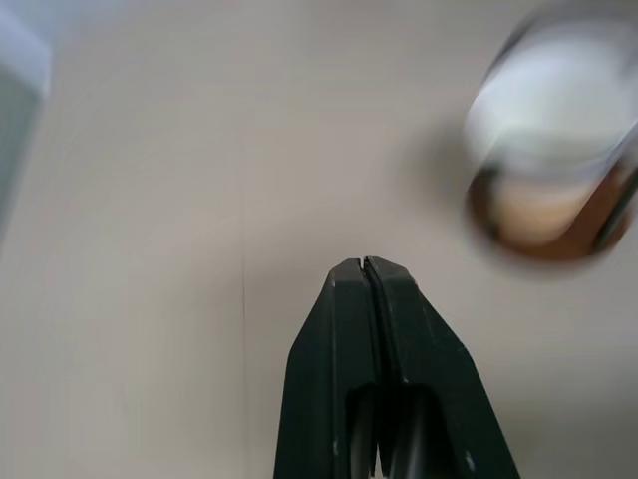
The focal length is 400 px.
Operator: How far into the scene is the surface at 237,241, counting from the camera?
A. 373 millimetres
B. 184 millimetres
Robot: A. 373 millimetres
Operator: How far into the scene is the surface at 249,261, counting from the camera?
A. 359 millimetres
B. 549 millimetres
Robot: A. 359 millimetres
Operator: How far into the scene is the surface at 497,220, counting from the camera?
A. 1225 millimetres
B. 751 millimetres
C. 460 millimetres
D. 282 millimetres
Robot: D. 282 millimetres
